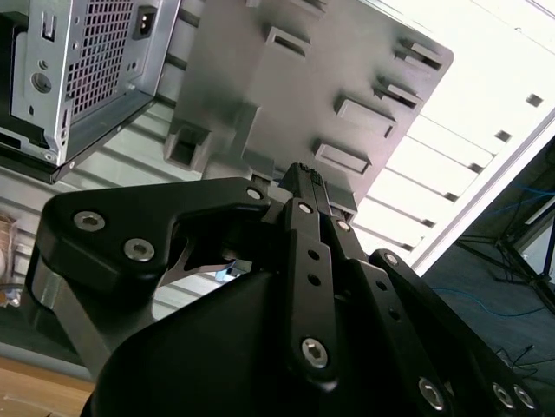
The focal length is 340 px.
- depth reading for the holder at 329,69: 0.308 metres
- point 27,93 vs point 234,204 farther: point 27,93
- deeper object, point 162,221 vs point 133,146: point 133,146
